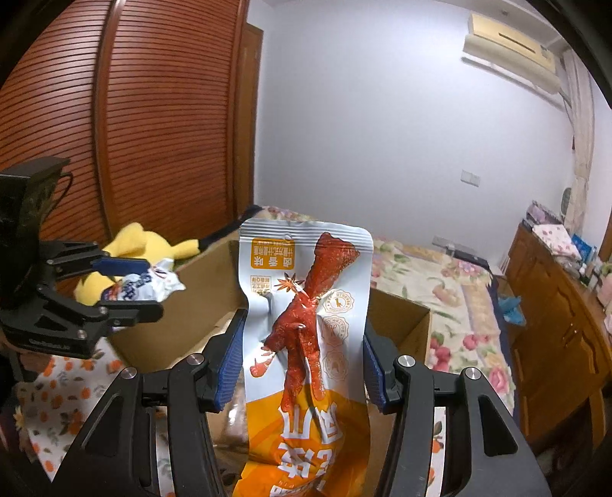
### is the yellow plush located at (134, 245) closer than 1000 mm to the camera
yes

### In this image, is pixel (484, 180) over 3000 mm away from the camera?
no

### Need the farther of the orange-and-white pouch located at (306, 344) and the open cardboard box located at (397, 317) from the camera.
open cardboard box

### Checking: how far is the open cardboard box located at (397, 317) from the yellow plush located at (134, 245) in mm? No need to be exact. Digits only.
703

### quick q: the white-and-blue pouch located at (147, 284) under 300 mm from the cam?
yes

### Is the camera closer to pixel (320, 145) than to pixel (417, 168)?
no

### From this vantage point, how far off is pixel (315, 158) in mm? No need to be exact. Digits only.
1945

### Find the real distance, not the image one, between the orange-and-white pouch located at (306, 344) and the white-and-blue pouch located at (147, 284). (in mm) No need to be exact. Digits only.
149

